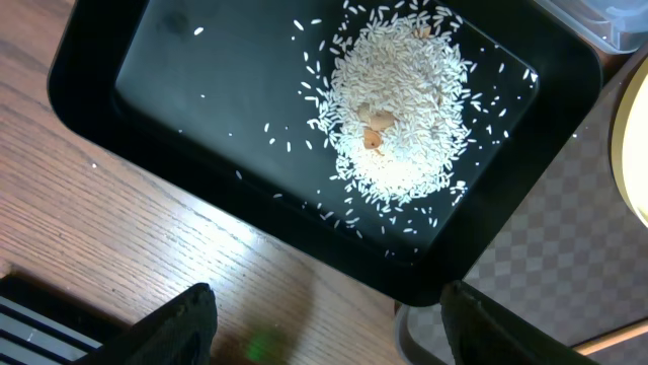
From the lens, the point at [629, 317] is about 271 millimetres away.
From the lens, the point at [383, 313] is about 267 millimetres away.
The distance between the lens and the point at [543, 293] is 263 millimetres.
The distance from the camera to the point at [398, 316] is 252 millimetres.
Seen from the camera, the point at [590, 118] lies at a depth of 228 millimetres.
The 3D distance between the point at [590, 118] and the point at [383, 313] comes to 209 millimetres.
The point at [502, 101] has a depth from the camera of 223 millimetres.
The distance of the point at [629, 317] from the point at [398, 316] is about 197 millimetres.
